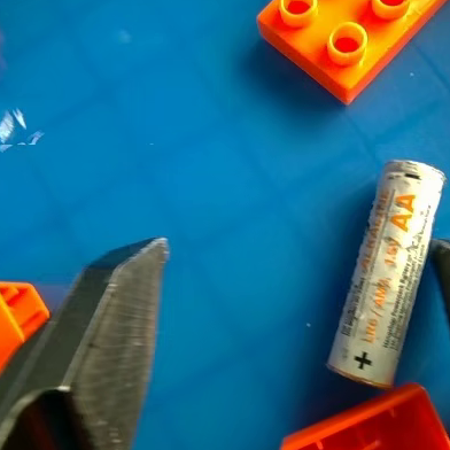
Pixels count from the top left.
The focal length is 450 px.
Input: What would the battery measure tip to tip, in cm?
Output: Maybe 4.8 cm.
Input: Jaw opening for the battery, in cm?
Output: 1.4 cm
